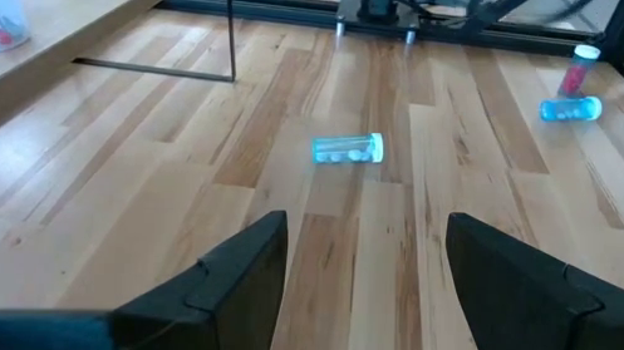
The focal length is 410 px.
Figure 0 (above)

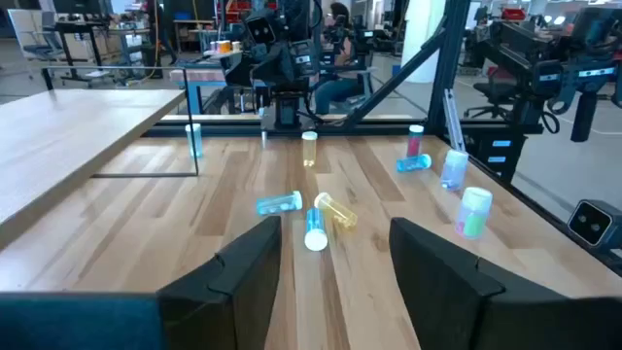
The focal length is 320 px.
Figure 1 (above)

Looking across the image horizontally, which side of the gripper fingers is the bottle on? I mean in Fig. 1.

right

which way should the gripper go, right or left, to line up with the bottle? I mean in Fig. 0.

right

